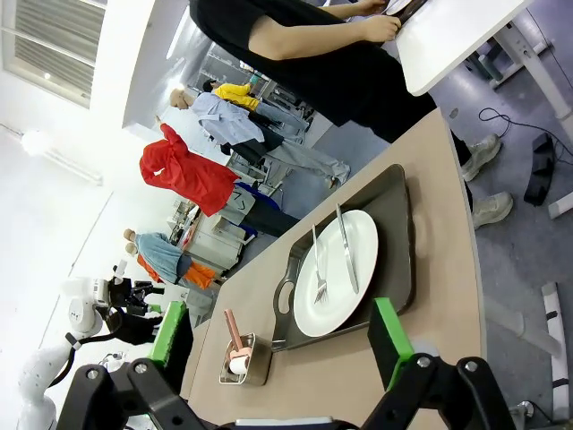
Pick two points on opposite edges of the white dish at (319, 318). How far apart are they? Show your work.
Physical span ≈ 25.3 cm
Edge pixels: (305, 334), (366, 213)
Span in pixels = √((366 − 305)² + (334 − 213)²) = 136 px
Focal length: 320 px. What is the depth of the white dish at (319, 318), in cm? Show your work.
Depth = focal length × physical span ÷ span in pixels = 320 × 25.3 ÷ 136 = 59.5 cm
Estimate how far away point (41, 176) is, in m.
4.131
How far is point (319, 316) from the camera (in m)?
0.585
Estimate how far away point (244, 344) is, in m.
0.780
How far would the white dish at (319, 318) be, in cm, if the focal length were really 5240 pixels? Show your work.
Depth = focal length × physical span ÷ span in pixels = 5240 × 25.3 ÷ 136 = 974.8 cm
